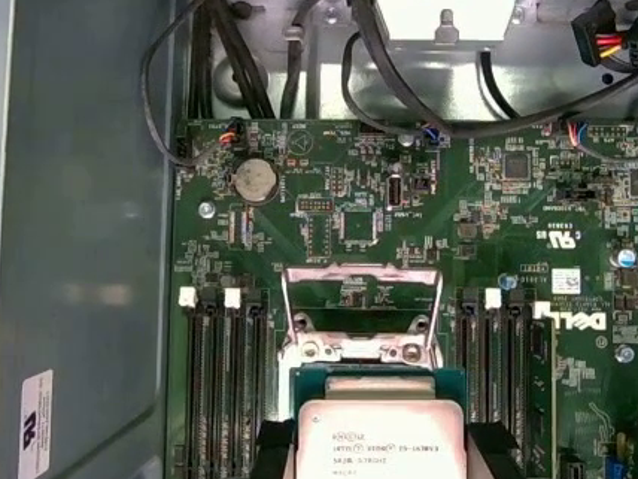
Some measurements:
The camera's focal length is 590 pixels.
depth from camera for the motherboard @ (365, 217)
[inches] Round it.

11 inches

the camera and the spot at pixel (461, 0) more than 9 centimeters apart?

yes

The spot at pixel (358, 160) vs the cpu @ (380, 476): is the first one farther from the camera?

yes

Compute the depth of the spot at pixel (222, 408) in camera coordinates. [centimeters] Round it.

28 centimeters

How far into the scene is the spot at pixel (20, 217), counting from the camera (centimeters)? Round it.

16 centimeters

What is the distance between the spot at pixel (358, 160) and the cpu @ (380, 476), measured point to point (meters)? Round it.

0.16 meters

